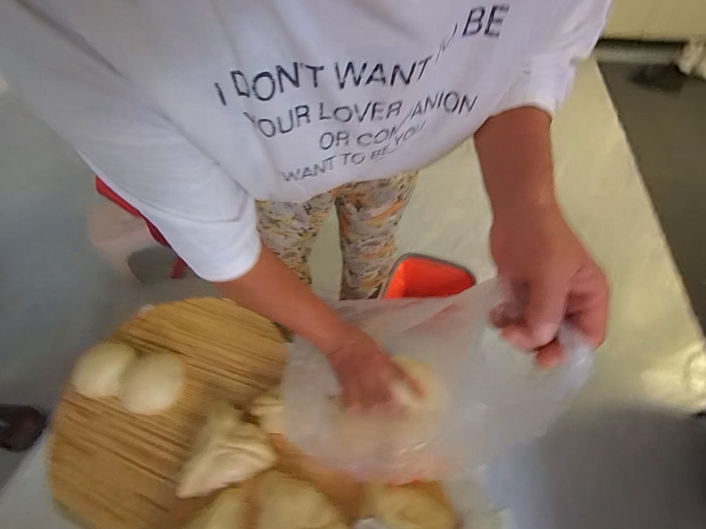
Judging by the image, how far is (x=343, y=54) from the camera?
195 mm

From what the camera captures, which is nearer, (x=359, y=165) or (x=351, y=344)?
(x=359, y=165)

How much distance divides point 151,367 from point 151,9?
0.58 meters

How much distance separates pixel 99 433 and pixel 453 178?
1.36 m

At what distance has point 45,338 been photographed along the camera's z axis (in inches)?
50.08

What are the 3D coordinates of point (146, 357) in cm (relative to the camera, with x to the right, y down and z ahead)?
(-38.9, 17.5, 57.2)

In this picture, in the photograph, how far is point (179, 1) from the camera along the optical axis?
15.7cm

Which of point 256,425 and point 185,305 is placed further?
point 185,305

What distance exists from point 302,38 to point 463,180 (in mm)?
1266

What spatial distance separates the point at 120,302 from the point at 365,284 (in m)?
0.99

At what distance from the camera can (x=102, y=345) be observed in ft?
1.91

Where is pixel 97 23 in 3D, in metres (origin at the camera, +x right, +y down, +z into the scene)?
(-0.122, -0.115, 0.144)

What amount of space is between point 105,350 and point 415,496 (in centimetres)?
60.1

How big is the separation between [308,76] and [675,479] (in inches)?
57.66

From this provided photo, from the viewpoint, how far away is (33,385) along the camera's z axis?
1.16 meters

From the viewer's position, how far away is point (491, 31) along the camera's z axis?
0.23m

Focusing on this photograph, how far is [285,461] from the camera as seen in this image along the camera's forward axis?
473 mm

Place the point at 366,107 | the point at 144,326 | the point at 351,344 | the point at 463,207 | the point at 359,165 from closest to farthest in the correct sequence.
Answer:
the point at 366,107 < the point at 359,165 < the point at 351,344 < the point at 144,326 < the point at 463,207

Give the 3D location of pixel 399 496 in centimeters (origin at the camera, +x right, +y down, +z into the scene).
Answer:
(6.6, 32.6, 42.6)

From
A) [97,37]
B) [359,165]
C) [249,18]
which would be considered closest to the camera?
[97,37]

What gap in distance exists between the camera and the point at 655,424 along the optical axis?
102.2 centimetres

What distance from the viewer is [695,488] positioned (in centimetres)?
87.0

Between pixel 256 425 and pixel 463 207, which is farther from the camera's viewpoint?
pixel 463 207
